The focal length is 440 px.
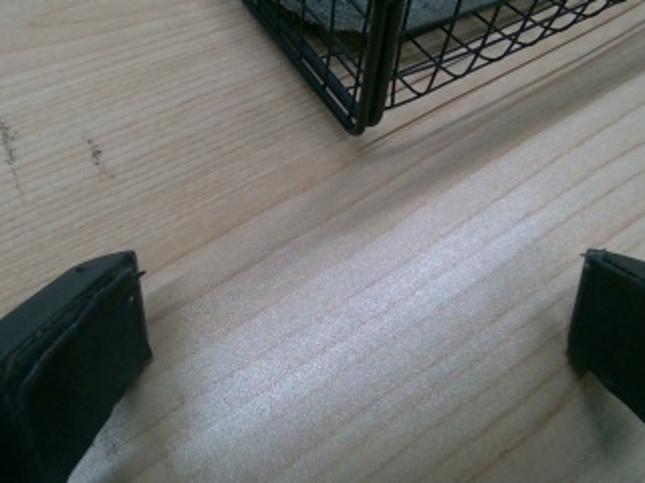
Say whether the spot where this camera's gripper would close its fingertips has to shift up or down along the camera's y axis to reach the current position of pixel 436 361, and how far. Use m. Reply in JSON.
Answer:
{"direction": "down", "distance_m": 0.019}

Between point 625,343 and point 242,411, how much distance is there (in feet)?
0.236

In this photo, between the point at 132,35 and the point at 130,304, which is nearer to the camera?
the point at 130,304

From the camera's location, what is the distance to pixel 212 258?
106 mm

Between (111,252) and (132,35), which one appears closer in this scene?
(111,252)

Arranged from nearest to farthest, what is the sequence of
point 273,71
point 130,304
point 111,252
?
point 130,304, point 111,252, point 273,71

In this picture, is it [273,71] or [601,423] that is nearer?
[601,423]

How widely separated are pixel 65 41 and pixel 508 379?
6.37 inches

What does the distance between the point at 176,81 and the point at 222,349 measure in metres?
0.084

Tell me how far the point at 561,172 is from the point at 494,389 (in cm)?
6.3

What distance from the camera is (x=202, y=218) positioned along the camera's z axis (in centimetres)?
11.1

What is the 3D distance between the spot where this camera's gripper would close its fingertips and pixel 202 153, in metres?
0.051

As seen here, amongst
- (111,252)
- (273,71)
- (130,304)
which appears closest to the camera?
(130,304)

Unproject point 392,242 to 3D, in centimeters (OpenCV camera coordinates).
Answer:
(1.7, 0.0, 10.8)

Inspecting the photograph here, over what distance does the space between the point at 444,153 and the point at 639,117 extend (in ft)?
0.196

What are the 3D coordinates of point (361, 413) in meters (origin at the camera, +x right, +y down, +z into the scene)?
(0.008, 0.036, 0.090)

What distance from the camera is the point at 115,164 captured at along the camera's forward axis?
0.118 m

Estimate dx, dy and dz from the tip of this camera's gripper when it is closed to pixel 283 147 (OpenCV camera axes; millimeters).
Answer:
(-17, -33, 7)

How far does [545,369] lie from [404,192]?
0.053 m

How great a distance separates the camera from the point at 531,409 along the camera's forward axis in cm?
9.2

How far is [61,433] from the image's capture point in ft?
0.198

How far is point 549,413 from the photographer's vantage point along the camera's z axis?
9.1 centimetres

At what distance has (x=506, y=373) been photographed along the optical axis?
95 millimetres

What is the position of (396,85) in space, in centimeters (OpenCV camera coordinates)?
(2.2, -4.6, 13.0)

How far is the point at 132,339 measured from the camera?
3.07 inches

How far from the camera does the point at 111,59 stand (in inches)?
5.34

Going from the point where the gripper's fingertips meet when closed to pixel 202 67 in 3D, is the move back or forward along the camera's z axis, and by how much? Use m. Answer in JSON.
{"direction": "forward", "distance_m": 0.021}
